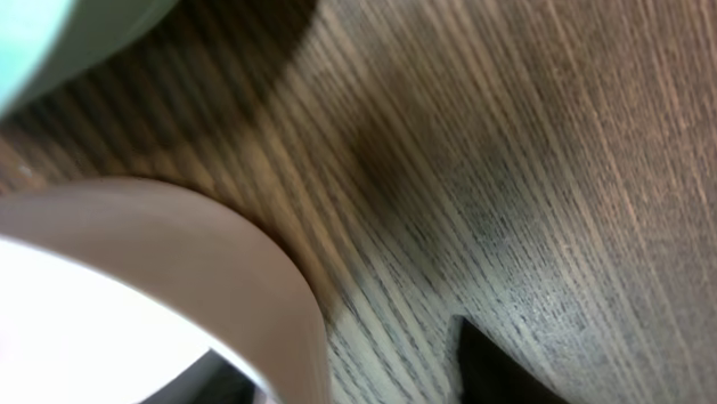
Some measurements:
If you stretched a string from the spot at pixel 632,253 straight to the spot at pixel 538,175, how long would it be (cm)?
3.4

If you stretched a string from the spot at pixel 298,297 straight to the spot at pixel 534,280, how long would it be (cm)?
6.3

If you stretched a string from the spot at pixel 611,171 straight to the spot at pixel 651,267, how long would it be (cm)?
3.1

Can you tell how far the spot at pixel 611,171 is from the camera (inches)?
3.4

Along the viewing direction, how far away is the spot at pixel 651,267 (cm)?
9.5

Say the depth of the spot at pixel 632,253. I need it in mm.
94

